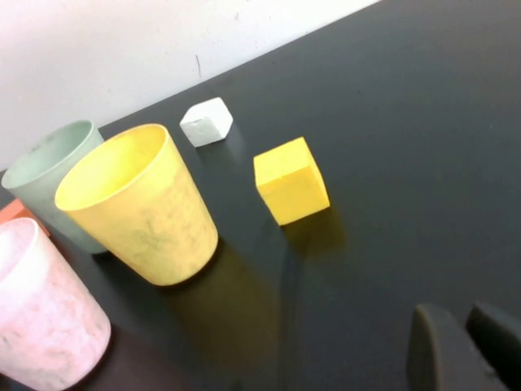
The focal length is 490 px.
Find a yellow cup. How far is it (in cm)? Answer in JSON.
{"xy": [131, 193], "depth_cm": 28.1}
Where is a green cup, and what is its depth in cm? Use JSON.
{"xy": [26, 179], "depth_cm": 39.1}
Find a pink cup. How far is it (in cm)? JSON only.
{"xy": [54, 327], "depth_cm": 27.6}
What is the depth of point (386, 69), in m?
0.412
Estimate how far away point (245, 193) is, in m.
0.369
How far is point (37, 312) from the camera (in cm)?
26.7
